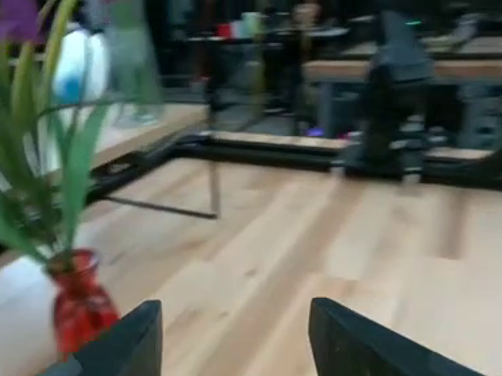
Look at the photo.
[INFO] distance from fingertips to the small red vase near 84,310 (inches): 7.9
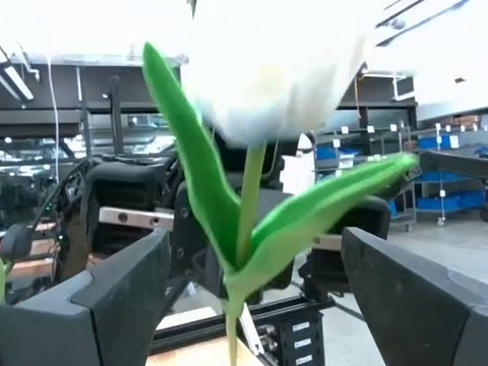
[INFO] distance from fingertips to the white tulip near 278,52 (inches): 2.4
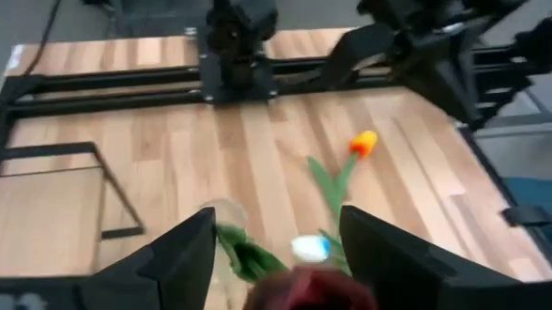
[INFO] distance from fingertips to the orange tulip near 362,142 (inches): 15.1
